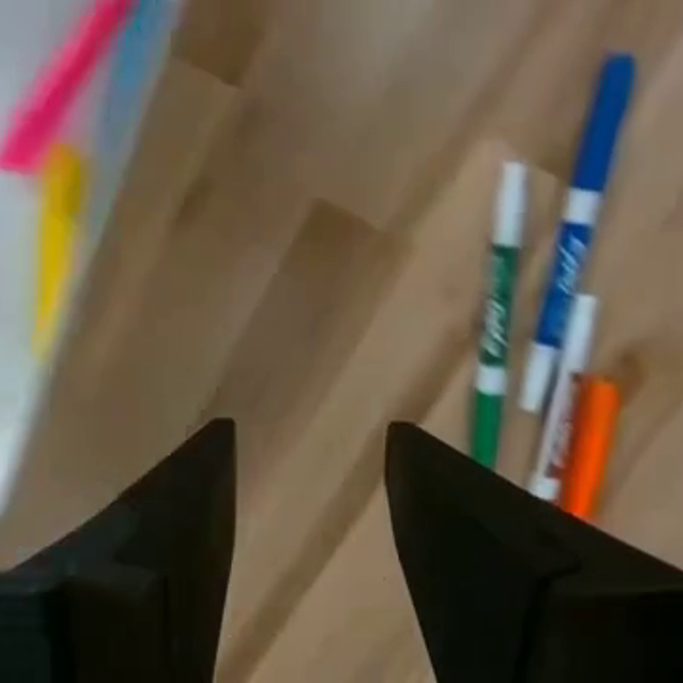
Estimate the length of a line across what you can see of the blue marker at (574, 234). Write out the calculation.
Physical span ≈ 13.7 cm
Edges: (527, 411), (623, 53)
Apparent span = √((623 - 527)² + (411 - 53)²) = 371 px
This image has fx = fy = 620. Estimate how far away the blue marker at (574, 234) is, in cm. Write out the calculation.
Depth = focal length × physical span / apparent span = 620 × 13.7 / 371 = 22.9 cm
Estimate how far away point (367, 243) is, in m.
0.237
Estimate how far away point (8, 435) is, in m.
0.256
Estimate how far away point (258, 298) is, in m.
0.243
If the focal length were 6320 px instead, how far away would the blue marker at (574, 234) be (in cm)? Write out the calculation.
Depth = focal length × physical span / apparent span = 6320 × 13.7 / 371 = 233.4 cm
